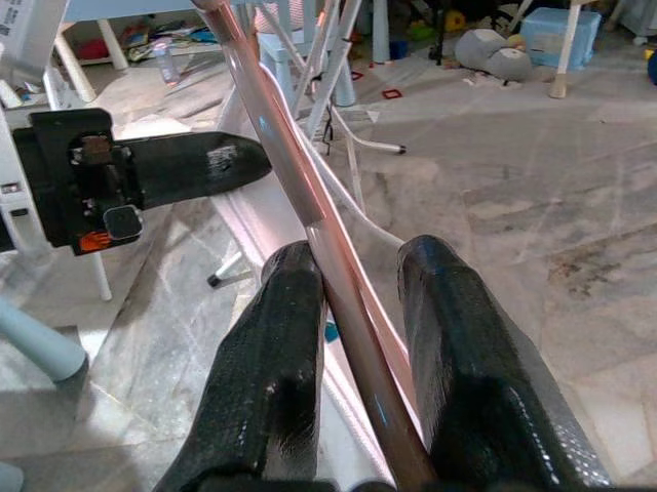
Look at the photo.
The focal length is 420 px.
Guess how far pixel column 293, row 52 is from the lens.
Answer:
around 47.1 in
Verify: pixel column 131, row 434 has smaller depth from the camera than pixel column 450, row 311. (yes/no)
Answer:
no
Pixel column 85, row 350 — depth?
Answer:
around 40.4 in
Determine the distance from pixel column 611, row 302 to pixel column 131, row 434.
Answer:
around 43.7 in
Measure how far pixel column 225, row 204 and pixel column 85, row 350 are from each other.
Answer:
around 40.6 in
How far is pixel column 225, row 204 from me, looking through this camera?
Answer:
around 7.9 in
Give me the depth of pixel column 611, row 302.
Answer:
around 38.4 in
